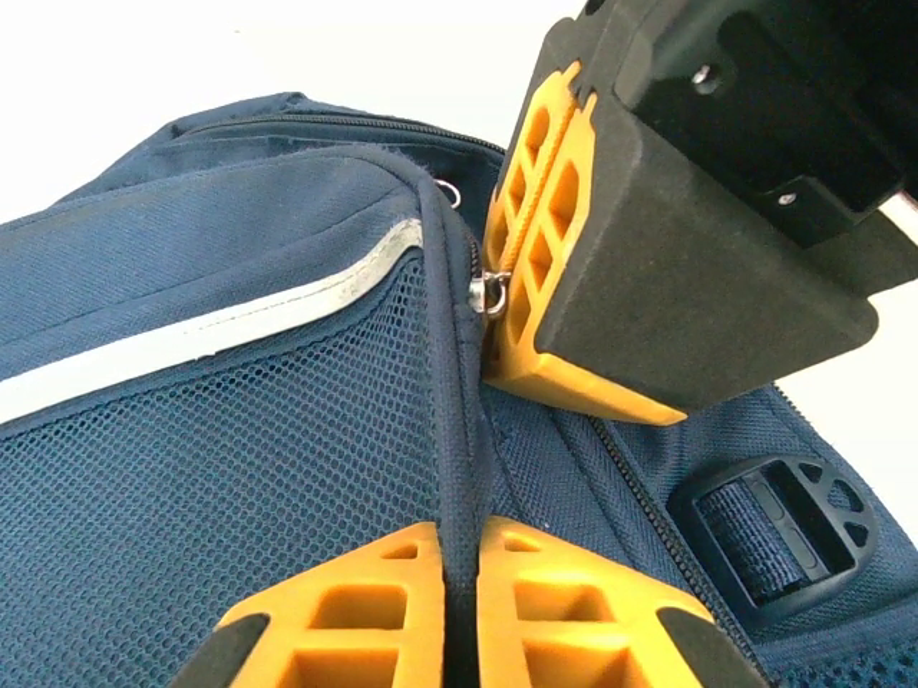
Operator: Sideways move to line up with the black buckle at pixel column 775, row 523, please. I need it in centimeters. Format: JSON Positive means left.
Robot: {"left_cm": -7.0}
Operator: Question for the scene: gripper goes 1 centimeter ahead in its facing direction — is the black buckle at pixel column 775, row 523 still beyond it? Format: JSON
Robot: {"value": true}
